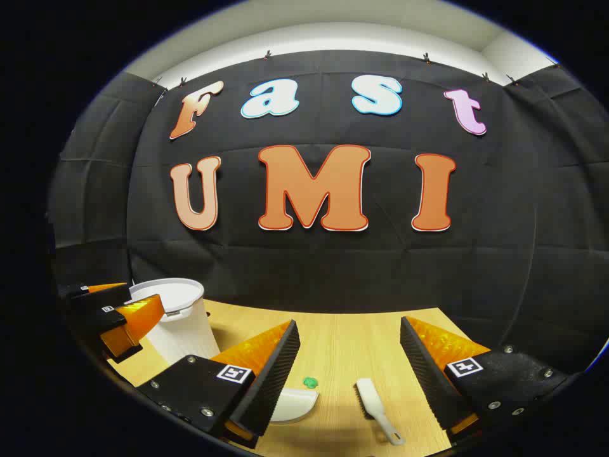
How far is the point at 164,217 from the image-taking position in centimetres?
79.8

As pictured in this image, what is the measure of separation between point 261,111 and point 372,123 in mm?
417

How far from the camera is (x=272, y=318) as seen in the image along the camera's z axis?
709 mm

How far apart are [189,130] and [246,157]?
40.1 centimetres

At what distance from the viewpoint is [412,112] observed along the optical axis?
616 mm

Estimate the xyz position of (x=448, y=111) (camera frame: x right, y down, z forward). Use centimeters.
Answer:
(56.9, -59.4, 59.5)

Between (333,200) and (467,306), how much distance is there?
815 millimetres

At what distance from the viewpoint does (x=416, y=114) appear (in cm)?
61.5

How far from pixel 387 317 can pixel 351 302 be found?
0.501 ft

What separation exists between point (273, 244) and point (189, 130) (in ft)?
2.36

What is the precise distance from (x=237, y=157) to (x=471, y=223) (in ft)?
3.13

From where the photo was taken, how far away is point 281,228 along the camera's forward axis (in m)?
0.70

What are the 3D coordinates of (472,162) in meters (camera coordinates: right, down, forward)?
(0.673, -0.339, 0.620)

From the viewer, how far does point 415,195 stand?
2.149ft

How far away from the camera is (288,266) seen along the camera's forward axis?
28.55 inches

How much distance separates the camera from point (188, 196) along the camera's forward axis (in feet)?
2.50

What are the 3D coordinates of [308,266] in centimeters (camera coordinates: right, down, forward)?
(1.3, 14.9, 71.4)

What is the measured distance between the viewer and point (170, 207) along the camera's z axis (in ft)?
2.58
